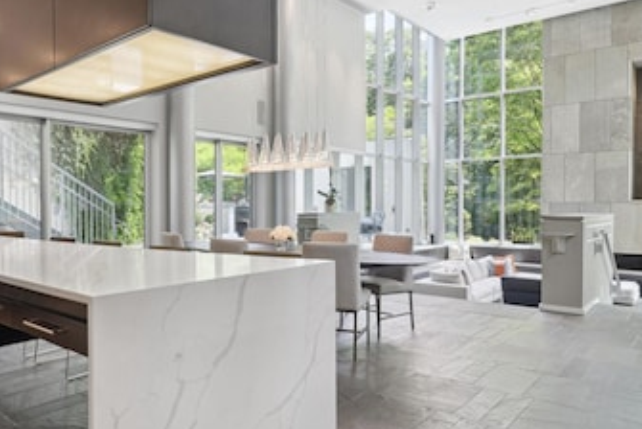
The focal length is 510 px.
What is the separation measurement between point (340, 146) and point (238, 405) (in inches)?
335

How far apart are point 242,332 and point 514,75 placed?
39.9 ft

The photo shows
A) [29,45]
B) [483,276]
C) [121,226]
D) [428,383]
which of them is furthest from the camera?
[483,276]

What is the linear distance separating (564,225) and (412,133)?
6593 mm

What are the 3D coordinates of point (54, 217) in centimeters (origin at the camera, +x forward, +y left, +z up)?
(591, 341, -4)

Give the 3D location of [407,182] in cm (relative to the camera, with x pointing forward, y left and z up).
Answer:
(1231, -180, 74)

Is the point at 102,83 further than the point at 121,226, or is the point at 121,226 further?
the point at 121,226

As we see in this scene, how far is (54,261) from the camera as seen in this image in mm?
2205

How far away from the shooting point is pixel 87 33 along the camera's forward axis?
2207 millimetres

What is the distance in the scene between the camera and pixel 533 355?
4.41 metres

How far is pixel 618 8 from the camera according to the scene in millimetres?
11397

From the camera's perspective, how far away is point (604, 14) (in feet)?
37.9

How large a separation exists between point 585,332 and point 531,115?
8143mm

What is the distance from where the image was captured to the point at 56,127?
5875 mm

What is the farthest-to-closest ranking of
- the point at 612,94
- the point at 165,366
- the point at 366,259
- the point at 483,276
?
1. the point at 612,94
2. the point at 483,276
3. the point at 366,259
4. the point at 165,366

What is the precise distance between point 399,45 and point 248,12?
33.6ft

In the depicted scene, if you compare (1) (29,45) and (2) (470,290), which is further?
(2) (470,290)

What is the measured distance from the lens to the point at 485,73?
12.9 meters

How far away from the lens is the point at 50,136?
5763 millimetres

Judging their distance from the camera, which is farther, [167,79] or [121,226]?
[121,226]

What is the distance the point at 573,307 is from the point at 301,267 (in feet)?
15.7

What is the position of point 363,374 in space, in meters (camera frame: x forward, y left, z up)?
(3.63, -0.24, -1.09)

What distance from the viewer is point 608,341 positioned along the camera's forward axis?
499 cm
